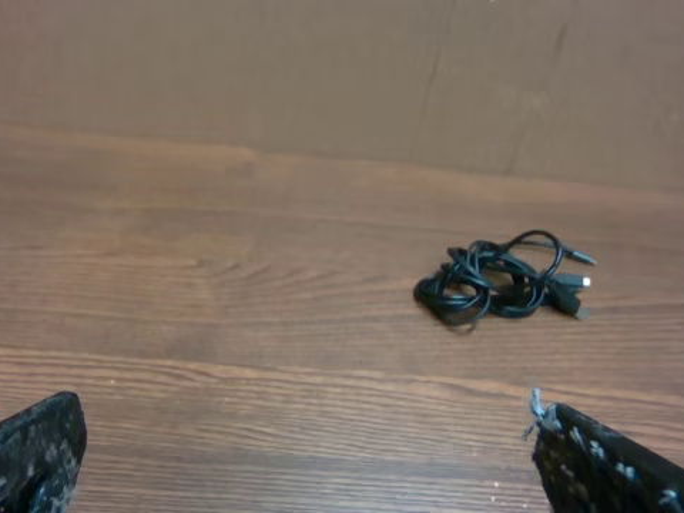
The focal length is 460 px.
Input: distance from camera to pixel (280, 184)? No need to be exact.
Output: It's 570 mm away.
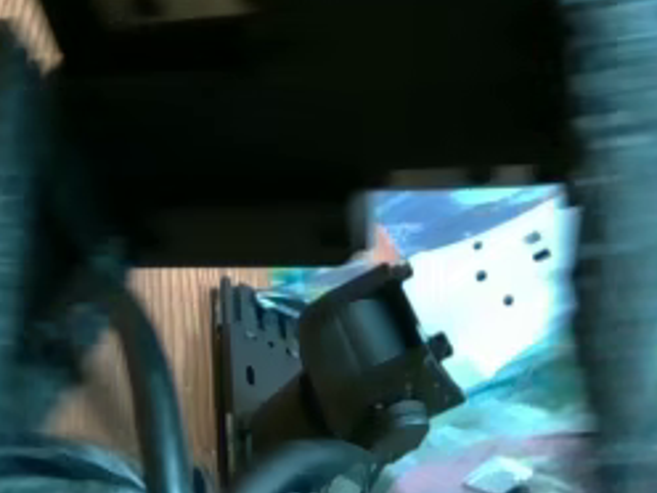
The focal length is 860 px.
Input: distance from camera to pixel (226, 425)? No need to be exact.
Output: It's 542 mm away.
